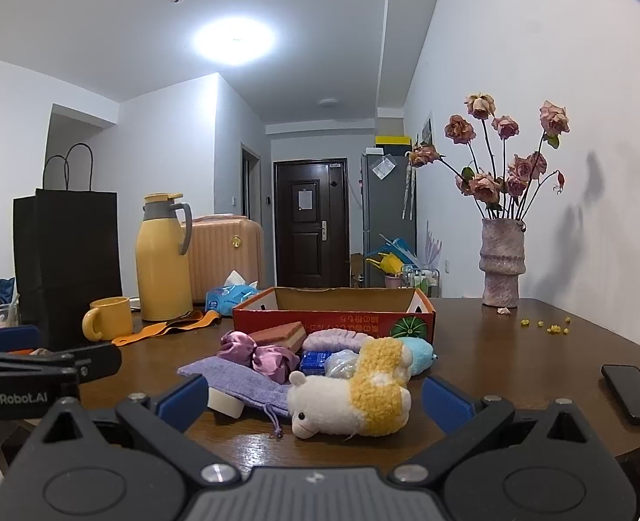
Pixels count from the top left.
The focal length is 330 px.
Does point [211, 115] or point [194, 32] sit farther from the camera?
point [211, 115]

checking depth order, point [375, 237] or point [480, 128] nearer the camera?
point [480, 128]

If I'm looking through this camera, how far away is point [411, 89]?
about 3.09 m

